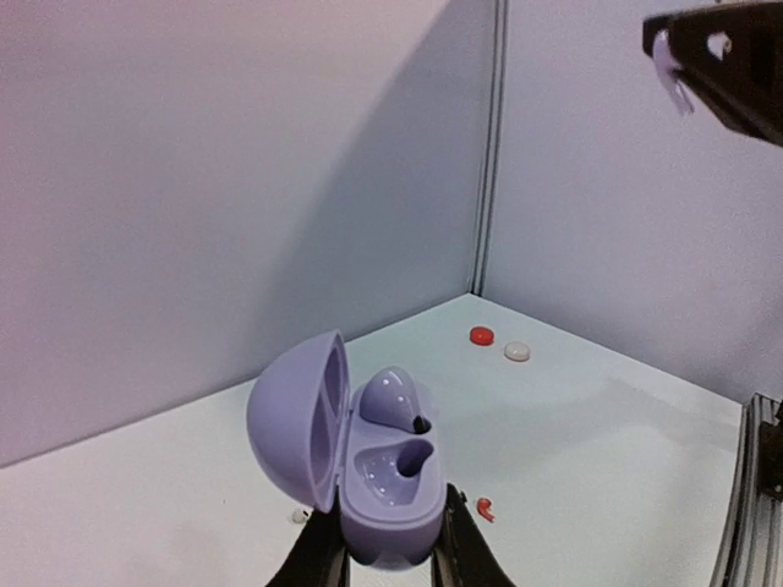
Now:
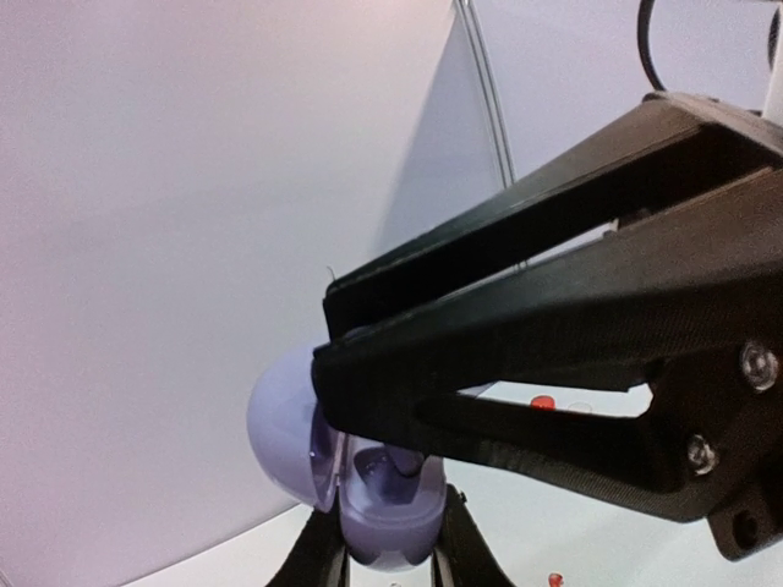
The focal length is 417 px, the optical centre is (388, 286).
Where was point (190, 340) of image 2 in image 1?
[151, 191]
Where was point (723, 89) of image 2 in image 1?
hidden
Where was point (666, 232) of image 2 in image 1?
moved
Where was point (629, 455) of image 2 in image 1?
moved
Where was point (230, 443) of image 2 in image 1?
[170, 310]
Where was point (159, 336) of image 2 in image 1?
[120, 181]
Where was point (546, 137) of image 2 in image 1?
[545, 83]
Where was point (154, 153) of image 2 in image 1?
out of view
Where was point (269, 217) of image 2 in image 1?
[262, 80]
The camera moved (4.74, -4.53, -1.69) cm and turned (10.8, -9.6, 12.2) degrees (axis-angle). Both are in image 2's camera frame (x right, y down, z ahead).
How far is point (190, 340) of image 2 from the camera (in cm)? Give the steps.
In image 1: (151, 191)
Lens distortion: too large to triangulate
Depth by eye ≈ 52.7 cm
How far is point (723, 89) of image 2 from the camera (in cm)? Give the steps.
In image 1: hidden, so can't triangulate
Depth by eye ≈ 51.2 cm
